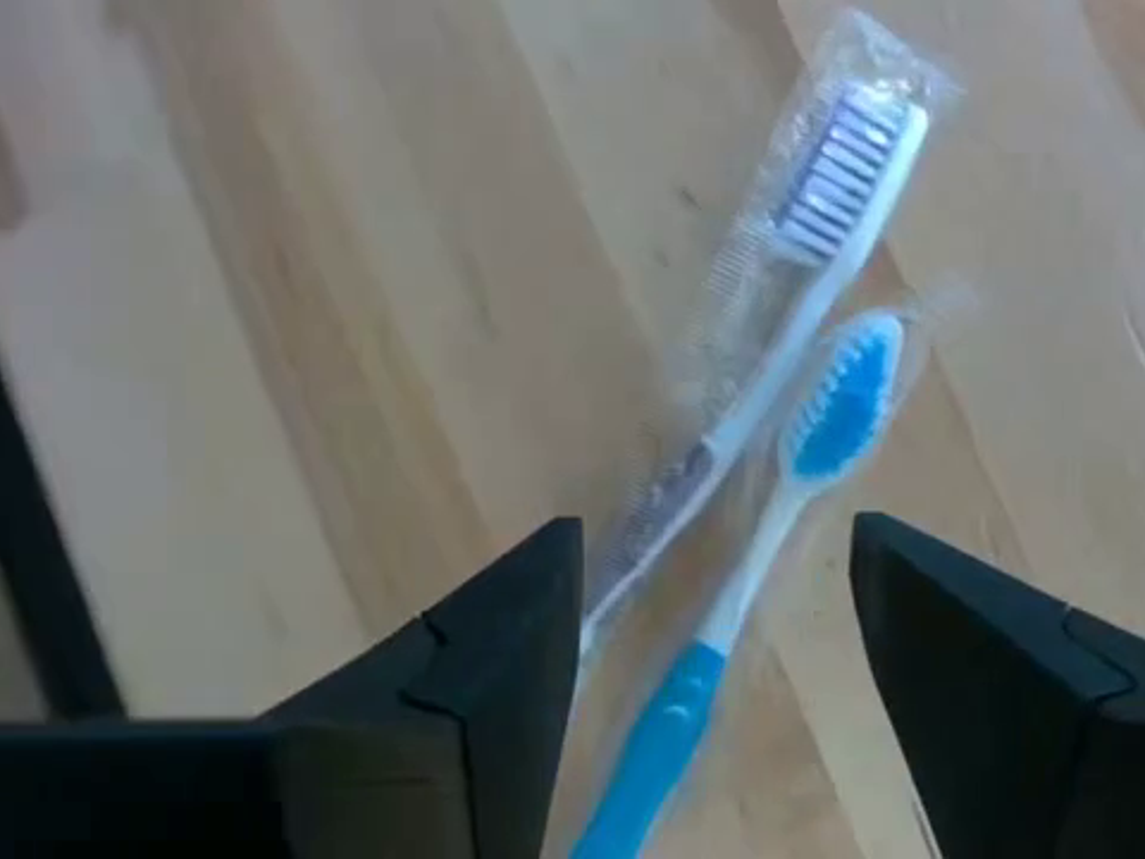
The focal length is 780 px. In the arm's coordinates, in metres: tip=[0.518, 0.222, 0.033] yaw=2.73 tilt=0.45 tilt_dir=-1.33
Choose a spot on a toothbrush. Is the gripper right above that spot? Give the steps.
Toothbrush: pixel (836, 428)
Spot straight below the gripper: (764, 528)
Offset right in the image: about 0.012 m
Offset up in the image: about 0.017 m
Image right, in the arm's axes = (cos(yaw), sin(yaw)) = (cos(2.73), sin(2.73)) = (-0.916, 0.400)
Image up, in the arm's axes = (-sin(yaw), cos(yaw)) = (-0.400, -0.916)
Move = offset right * image right + offset up * image up = 0.012 * (-0.916, 0.400) + 0.017 * (-0.400, -0.916) = (-0.018, -0.011) m
New position = tip + move = (0.518, 0.222) + (-0.018, -0.011) = (0.500, 0.211) m
Distance to move = sqrt((-0.018)^2 + (-0.011)^2) = 0.021 m
Lined up (within 0.02 m)? 0.021 >= 0.02, so no
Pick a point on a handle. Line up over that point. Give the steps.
Handle: pixel (671, 724)
Spot straight below the gripper: (764, 528)
Offset right in the image: about -0.016 m
Offset up in the image: about -0.035 m
Image right, in the arm's axes = (cos(yaw), sin(yaw)) = (cos(2.73), sin(2.73)) = (-0.916, 0.400)
Image up, in the arm's axes = (-sin(yaw), cos(yaw)) = (-0.400, -0.916)
Move = offset right * image right + offset up * image up = -0.016 * (-0.916, 0.400) + (-0.035) * (-0.400, -0.916) = (0.029, 0.026) m
New position = tip + move = (0.518, 0.222) + (0.029, 0.026) = (0.547, 0.248) m
Distance to move = sqrt(0.029^2 + 0.026^2) = 0.039 m
Lined up before moving (within 0.02 m)? 0.039 >= 0.02, so no
